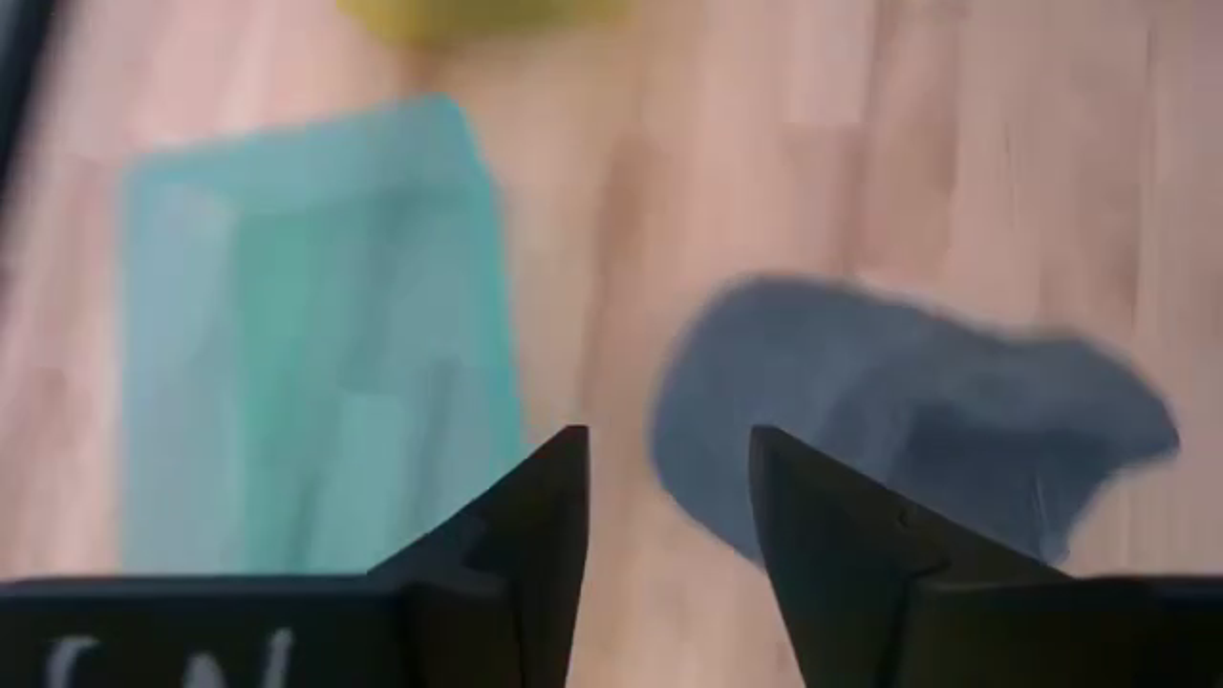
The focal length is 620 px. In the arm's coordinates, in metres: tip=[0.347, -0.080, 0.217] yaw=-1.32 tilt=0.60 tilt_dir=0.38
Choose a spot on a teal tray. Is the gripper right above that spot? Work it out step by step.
Teal tray: at (304, 344)
Going straight down, the gripper lands at: (677, 488)
Error right in the picture ≈ -0.217 m
Error up in the picture ≈ 0.083 m
Picture right, in the arm's axes = (cos(yaw), sin(yaw)) = (cos(-1.32), sin(-1.32)) = (0.248, -0.969)
Picture up, in the arm's axes = (-sin(yaw), cos(yaw)) = (0.969, 0.248)
Move = error right * picture right + error up * picture up = -0.217 * (0.248, -0.969) + 0.083 * (0.969, 0.248) = (0.027, 0.231) m
New position = tip + move = (0.347, -0.080) + (0.027, 0.231) = (0.374, 0.151) m
Distance to move = sqrt(0.027^2 + 0.231^2) = 0.233 m
Lined up (within 0.02 m)? 0.233 >= 0.02, so no
